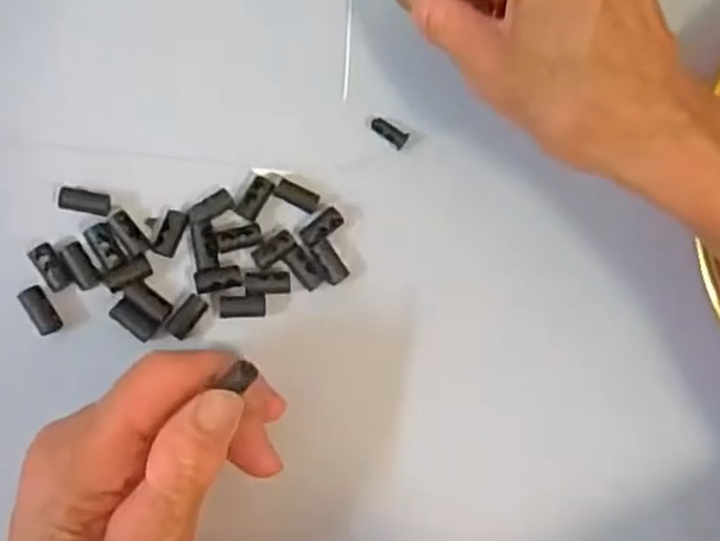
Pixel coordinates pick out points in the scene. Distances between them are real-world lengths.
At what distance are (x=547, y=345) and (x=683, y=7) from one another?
0.177m

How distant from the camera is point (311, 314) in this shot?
30.3 centimetres

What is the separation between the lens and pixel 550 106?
0.246m

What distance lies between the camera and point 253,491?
0.958ft

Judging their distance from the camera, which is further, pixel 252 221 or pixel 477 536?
pixel 477 536

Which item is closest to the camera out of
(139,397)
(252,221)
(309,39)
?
(139,397)

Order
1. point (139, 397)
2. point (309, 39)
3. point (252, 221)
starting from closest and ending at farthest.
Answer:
point (139, 397) → point (252, 221) → point (309, 39)

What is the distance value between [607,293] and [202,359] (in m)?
0.185

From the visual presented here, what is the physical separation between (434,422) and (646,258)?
0.385 ft

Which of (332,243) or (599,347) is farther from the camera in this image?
(599,347)

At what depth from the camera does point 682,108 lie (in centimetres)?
24.1

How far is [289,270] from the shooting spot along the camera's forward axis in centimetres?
30.0

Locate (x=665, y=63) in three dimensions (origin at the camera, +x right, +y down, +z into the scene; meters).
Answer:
(0.100, -0.067, 0.244)

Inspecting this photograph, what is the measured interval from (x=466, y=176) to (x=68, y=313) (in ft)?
0.557

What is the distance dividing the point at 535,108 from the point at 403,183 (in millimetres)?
81

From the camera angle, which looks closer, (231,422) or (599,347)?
(231,422)

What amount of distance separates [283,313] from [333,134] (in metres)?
0.080

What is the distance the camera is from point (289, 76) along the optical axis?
331 mm

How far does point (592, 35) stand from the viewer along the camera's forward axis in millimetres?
237

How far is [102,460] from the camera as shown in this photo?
22.5 cm

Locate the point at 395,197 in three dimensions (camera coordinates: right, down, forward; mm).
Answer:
(15, -31, 316)

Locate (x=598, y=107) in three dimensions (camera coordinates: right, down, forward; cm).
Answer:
(7.7, -5.3, 24.2)

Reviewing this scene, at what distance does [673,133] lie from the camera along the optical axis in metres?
0.239
